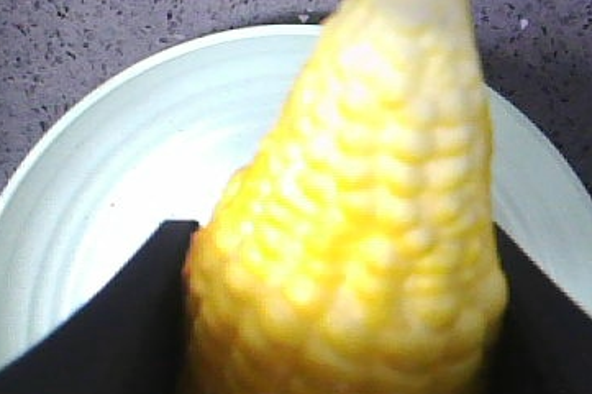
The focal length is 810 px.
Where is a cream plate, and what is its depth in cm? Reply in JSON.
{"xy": [145, 153], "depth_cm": 25.6}
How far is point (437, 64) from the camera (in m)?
0.084
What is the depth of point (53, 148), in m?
0.244
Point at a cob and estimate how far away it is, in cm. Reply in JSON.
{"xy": [350, 291], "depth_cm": 8.7}
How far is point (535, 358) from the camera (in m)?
0.083
